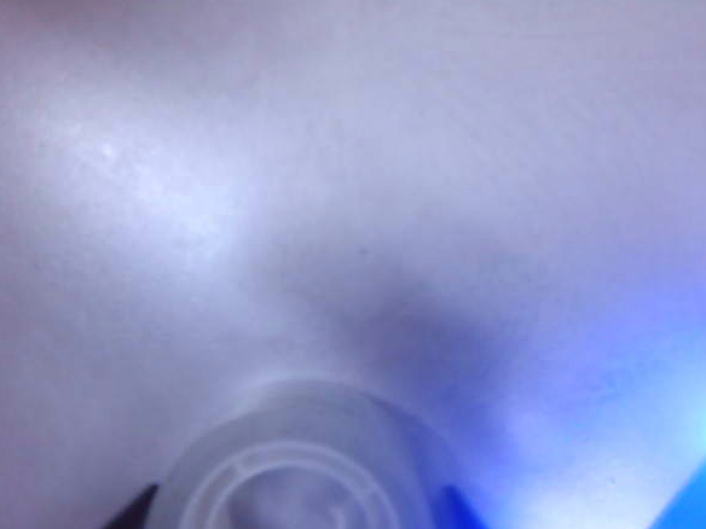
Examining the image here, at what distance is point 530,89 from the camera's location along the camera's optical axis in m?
0.10

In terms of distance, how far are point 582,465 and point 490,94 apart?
2.84 inches

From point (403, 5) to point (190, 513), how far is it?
98mm

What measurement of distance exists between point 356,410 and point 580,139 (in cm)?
6.5

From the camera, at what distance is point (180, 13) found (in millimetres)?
100

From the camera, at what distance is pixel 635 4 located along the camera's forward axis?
0.10 meters

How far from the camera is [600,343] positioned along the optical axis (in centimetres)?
10.3

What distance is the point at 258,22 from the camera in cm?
10.0

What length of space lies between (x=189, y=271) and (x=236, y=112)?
0.03 m

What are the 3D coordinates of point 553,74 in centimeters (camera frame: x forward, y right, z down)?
(10.1, 3.6, -3.5)

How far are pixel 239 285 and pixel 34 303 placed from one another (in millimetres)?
38

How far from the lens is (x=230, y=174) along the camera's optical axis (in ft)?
0.33

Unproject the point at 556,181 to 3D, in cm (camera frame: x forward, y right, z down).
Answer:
(10.2, 3.8, -1.5)

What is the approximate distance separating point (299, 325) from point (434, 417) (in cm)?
3.1

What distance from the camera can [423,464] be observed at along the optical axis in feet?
0.34

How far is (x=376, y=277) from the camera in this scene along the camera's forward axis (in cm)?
10.3

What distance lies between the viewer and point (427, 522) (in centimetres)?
10.2

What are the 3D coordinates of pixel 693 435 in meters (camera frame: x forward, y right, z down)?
(0.104, 0.065, 0.033)
